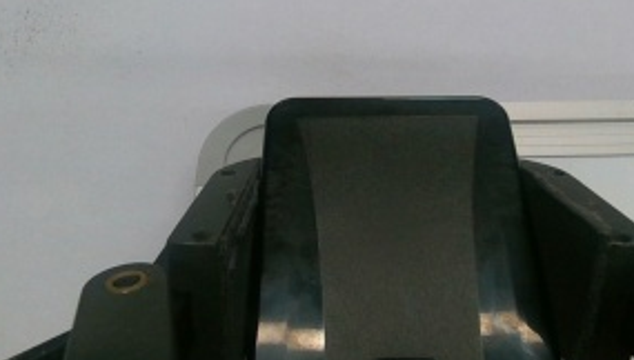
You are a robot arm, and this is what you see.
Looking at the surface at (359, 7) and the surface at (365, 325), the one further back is the surface at (359, 7).
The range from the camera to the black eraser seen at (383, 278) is 74 mm.
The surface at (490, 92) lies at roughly 148 mm from the camera.
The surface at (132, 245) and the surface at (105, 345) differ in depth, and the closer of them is the surface at (105, 345).
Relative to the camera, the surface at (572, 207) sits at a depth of 72 mm.
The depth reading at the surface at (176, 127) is 145 mm.
